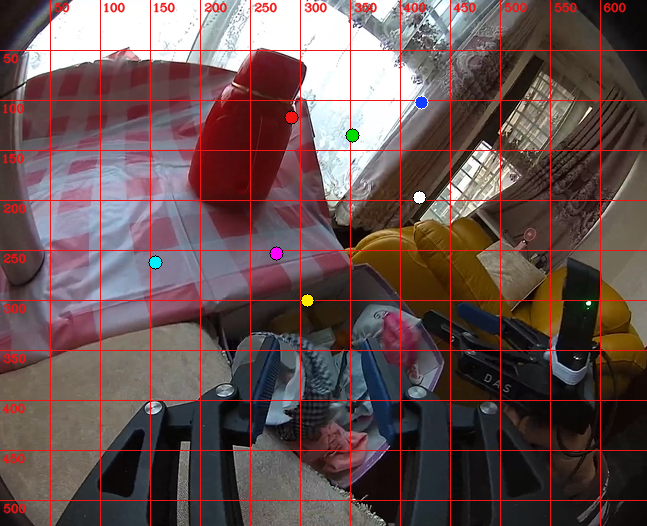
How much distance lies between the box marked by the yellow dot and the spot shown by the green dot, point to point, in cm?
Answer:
96.1 cm
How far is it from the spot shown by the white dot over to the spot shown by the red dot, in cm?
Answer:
124.8 cm
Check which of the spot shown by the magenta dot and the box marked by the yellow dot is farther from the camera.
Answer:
the box marked by the yellow dot
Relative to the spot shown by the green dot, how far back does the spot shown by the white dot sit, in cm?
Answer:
29.1 cm
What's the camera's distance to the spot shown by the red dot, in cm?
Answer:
28.3 cm
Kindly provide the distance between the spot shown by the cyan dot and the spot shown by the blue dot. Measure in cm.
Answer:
126.6 cm
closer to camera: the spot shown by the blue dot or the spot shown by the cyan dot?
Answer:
the spot shown by the cyan dot
